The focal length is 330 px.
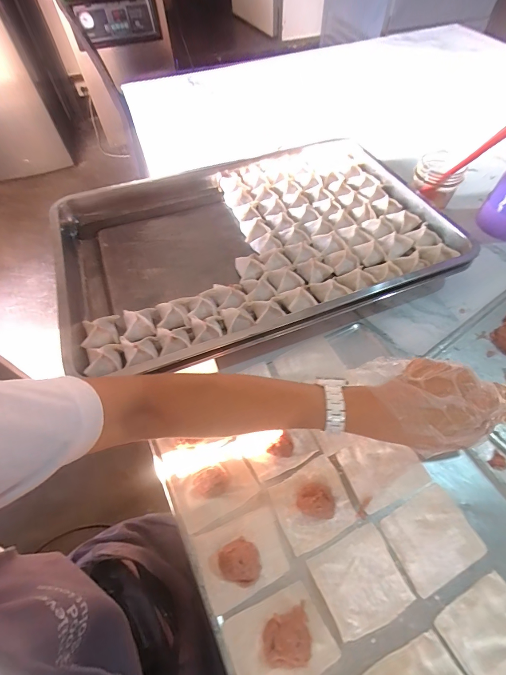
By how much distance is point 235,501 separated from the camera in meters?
0.360

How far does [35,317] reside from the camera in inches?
56.07

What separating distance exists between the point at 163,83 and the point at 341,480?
116.7 centimetres

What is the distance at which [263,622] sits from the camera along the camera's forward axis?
0.989 feet

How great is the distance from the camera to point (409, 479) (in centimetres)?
36.4

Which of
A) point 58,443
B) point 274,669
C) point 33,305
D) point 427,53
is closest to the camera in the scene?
point 58,443

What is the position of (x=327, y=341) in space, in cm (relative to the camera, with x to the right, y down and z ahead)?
(10.8, 0.6, 46.8)

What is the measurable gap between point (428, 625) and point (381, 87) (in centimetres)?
144.0

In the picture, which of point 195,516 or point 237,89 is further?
point 237,89

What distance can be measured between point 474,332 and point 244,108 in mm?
1147

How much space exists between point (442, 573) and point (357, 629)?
9.8 centimetres

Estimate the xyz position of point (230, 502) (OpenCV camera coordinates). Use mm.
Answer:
(-25, 182, 359)

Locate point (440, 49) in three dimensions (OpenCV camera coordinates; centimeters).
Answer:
(59.6, -91.7, 103.7)

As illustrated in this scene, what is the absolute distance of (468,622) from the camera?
296 millimetres

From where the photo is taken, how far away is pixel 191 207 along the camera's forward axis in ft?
2.028

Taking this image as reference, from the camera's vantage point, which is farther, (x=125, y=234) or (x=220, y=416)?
(x=125, y=234)

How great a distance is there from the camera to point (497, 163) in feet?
2.228

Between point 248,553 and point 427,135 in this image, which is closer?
point 248,553

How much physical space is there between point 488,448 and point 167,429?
1.181ft

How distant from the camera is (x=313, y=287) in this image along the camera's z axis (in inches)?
18.57

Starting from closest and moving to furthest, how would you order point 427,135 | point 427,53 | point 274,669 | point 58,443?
point 58,443
point 274,669
point 427,53
point 427,135

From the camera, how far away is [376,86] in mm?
1132

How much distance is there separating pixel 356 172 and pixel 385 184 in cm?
6.5
